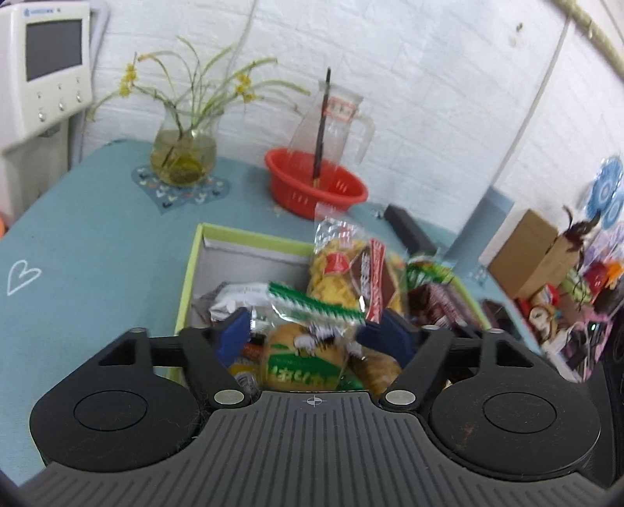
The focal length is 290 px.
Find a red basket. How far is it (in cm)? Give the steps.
Position in the image: (300, 201)
Edge pixels: (270, 171), (354, 204)
Apparent span = sqrt((354 - 270)^2 + (204 - 171)^2) = 90 px
Physical span: about 13.9 cm
Depth = focal length * physical span / apparent span = 290 * 13.9 / 90 = 44.8 cm
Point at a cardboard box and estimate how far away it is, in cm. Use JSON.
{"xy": [534, 257], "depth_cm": 69.4}
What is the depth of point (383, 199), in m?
0.656
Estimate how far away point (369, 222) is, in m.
0.563
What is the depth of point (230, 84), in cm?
37.4
